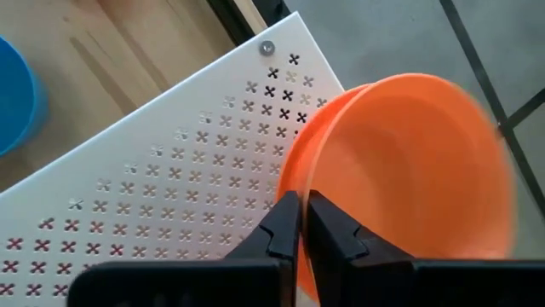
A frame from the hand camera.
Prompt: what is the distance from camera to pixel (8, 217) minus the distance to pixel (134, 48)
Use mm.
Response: -150 millimeters

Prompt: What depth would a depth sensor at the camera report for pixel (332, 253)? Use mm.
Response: 69 millimeters

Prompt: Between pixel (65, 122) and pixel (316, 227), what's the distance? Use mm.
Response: 294 millimeters

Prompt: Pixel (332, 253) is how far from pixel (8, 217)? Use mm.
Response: 161 millimeters

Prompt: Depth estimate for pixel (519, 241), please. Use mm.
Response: 1610 millimeters

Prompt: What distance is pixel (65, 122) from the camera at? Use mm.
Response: 269 millimeters

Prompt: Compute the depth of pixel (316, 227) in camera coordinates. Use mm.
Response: 83 millimeters

